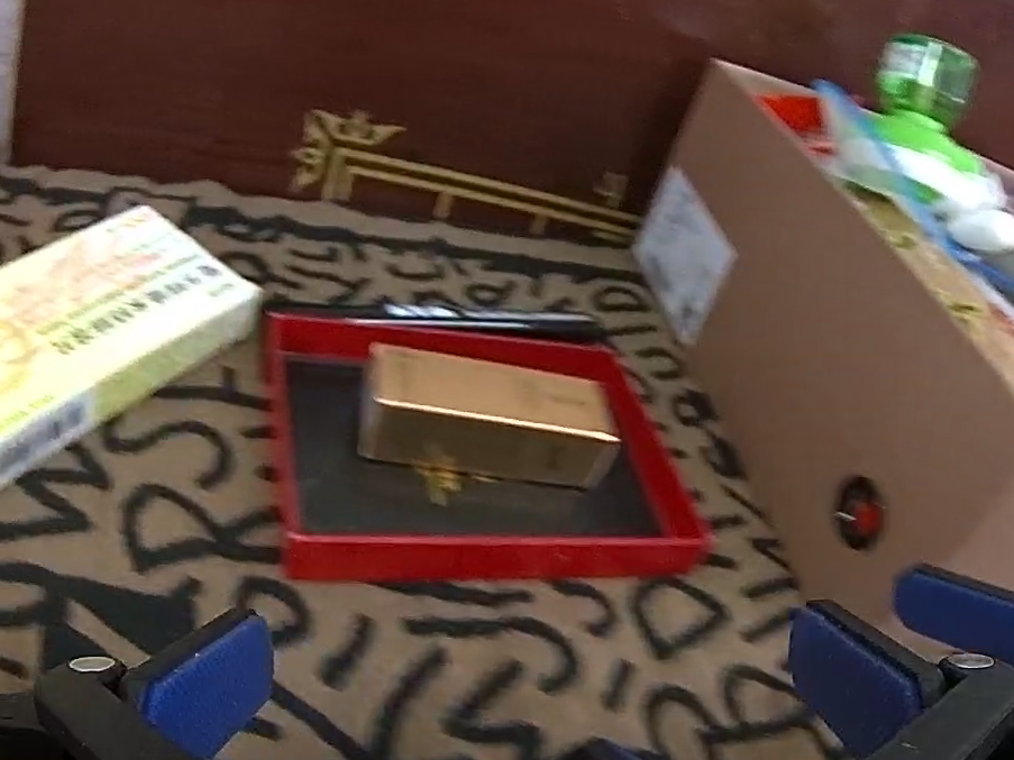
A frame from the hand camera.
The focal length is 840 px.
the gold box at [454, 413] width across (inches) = 1.5
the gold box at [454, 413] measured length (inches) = 3.4
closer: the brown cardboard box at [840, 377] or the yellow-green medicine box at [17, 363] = yellow-green medicine box
